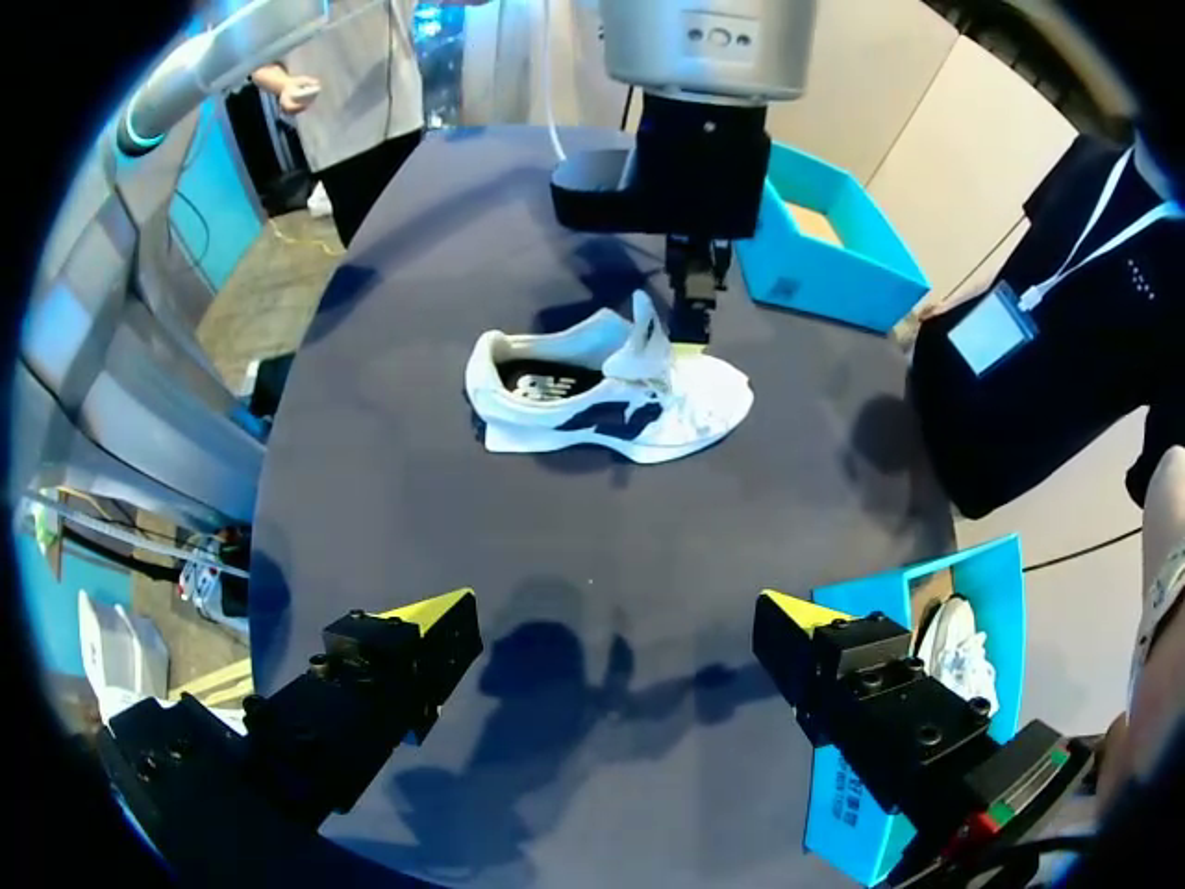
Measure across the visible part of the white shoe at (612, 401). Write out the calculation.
Real size ≈ 13.8 cm
Edges: (590, 320), (627, 455)
Size in pixels = √((627 − 590)² + (455 − 320)²) = 140 px
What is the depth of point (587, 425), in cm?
35.3
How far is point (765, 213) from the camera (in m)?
0.46
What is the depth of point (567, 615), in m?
0.34
